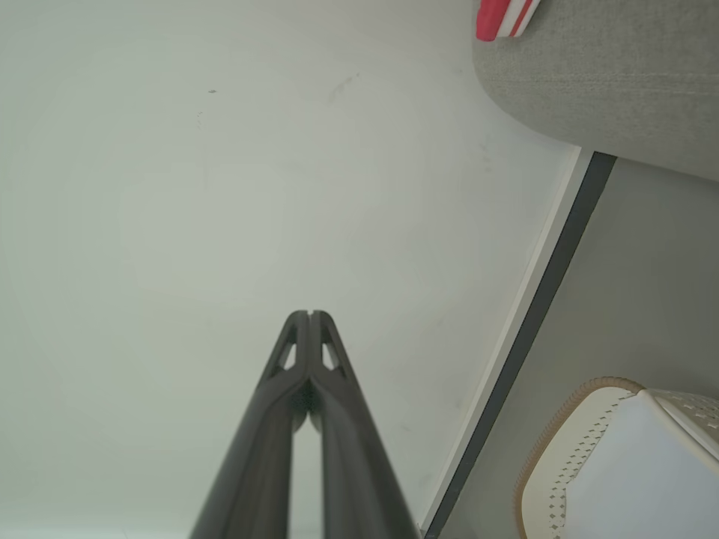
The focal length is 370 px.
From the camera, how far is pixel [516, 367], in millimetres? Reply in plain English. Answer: About 757 mm.
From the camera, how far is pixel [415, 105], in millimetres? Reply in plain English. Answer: About 521 mm.
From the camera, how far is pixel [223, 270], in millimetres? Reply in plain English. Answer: About 567 mm.
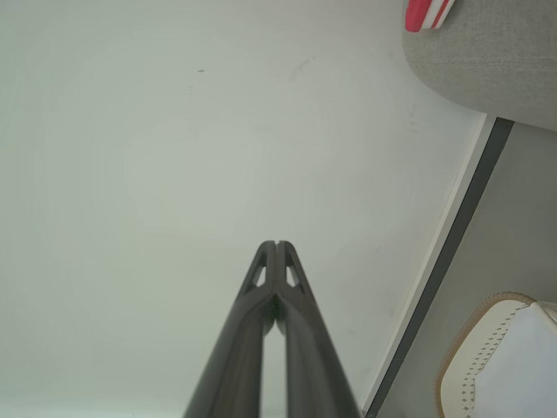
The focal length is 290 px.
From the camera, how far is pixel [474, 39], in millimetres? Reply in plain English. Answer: About 231 mm.
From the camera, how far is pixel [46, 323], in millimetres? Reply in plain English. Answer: About 684 mm.
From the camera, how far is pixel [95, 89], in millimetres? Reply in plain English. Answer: About 483 mm.
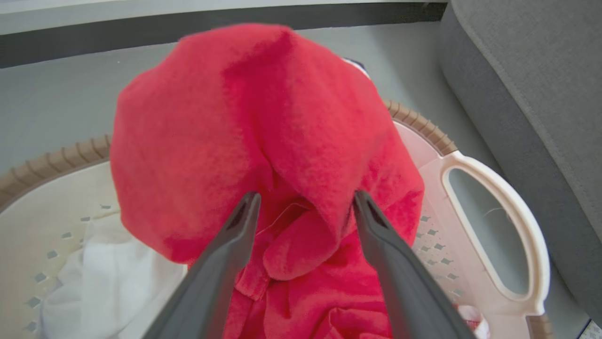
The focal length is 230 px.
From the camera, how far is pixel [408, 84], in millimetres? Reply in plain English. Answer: About 399 mm.
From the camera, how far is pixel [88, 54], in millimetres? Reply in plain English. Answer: About 288 mm.
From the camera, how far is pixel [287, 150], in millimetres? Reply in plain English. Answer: About 92 mm.
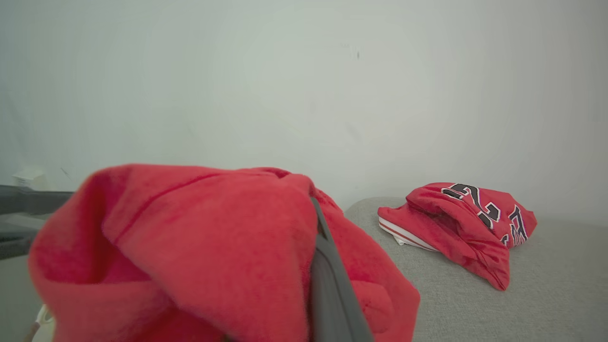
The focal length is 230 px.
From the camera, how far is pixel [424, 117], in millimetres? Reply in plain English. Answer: About 525 mm.
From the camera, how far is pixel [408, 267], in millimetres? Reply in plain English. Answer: About 311 mm.
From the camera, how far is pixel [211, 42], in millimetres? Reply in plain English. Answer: About 508 mm.
